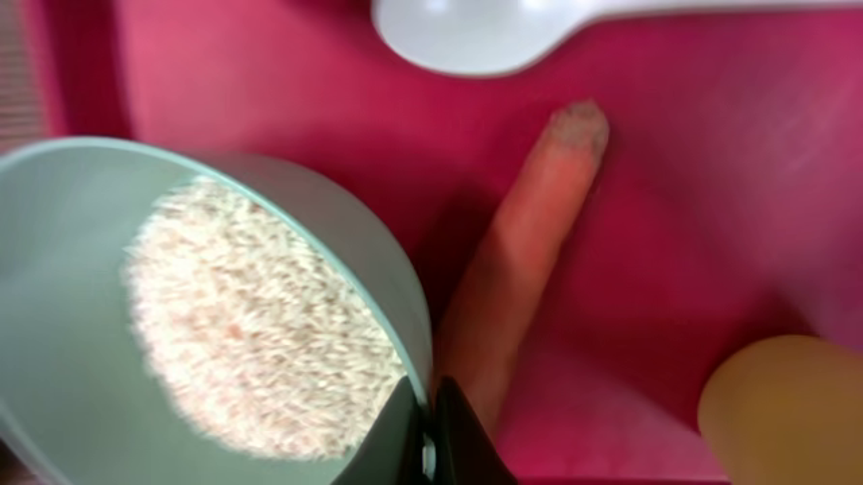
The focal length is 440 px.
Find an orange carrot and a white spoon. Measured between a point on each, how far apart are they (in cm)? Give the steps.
Orange carrot: at (502, 287), depth ≈ 12.4 cm
White spoon: at (465, 38), depth ≈ 11.2 cm
Gap in the image plane ≈ 6.6 cm
Depth gap = 12.4 - 11.2 = 1.2 cm
Distance = √(gap in the image plane² + depth gap²) = √(6.6² + 1.2²) = 6.7 cm
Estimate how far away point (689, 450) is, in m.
0.171
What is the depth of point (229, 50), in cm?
12.3
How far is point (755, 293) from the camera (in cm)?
15.0
